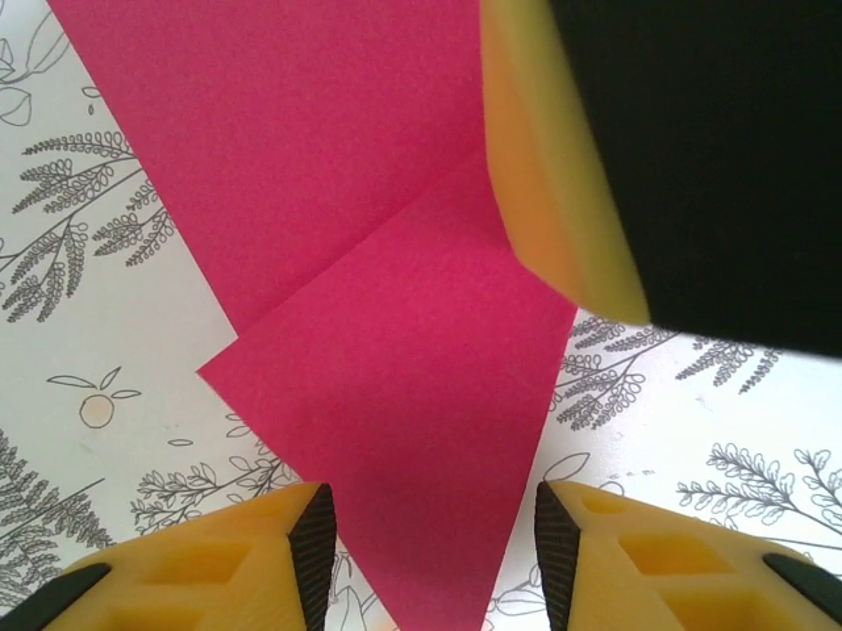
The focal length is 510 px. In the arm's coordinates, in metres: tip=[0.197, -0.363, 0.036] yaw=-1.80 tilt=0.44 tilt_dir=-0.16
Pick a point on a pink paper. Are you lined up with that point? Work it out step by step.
Pink paper: pixel (399, 380)
Spot straight below the gripper: (437, 468)
Gap right in the image ≈ -0.009 m
Gap up in the image ≈ 0.020 m
Image right, in the arm's axes = (cos(yaw), sin(yaw)) = (cos(-1.80), sin(-1.80)) = (-0.227, -0.974)
Image up, in the arm's axes = (-sin(yaw), cos(yaw)) = (0.974, -0.227)
Move = gap right · image right + gap up · image up = -0.009 · (-0.227, -0.974) + 0.020 · (0.974, -0.227) = (0.022, 0.004) m
New position = tip + move = (0.197, -0.363) + (0.022, 0.004) = (0.219, -0.359) m
Distance to move = √(0.022² + 0.004²) = 0.022 m
Lined up (within 0.02 m)? 0.022 ≥ 0.02, so no
